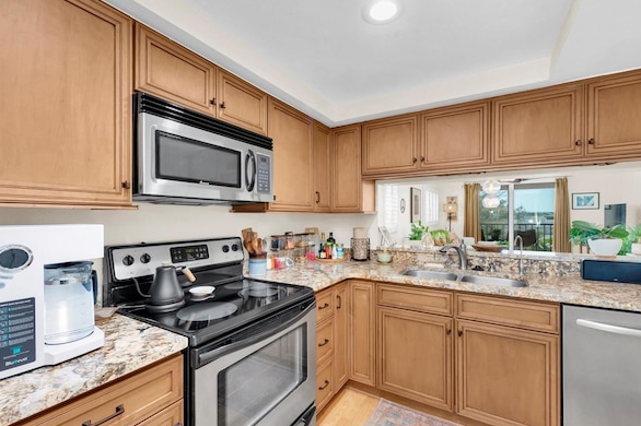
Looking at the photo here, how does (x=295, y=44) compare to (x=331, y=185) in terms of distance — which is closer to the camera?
(x=295, y=44)

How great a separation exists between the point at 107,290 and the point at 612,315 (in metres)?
2.52

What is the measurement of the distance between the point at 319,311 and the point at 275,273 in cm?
48

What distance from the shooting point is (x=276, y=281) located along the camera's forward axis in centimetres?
195

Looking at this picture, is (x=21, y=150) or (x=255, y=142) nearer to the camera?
(x=21, y=150)

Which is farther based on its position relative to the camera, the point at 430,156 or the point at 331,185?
the point at 331,185

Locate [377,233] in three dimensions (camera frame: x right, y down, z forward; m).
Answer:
(0.58, 0.21, 2.95)

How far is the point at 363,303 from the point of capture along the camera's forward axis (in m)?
2.23

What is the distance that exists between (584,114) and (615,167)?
520 mm

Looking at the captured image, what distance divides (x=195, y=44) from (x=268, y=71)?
521 millimetres

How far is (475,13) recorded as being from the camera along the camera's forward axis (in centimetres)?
150

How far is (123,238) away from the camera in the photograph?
161 cm

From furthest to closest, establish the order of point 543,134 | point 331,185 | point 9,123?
point 331,185
point 543,134
point 9,123

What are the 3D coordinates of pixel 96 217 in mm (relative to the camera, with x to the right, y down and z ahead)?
(-1107, 27, 1524)

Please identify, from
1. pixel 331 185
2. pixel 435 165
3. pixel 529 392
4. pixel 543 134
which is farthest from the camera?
pixel 331 185

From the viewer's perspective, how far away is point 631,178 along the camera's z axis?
2.64m

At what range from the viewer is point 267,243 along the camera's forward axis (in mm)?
2511

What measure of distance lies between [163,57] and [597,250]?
3.02 meters

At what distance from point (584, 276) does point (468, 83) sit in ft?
5.05

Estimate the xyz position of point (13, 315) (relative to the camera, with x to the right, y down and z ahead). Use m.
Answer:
(-0.85, 0.29, 0.85)

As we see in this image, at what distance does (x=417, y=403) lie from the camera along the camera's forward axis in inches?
80.5

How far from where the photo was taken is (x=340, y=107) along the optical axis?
273 cm

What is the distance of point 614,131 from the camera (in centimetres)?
178
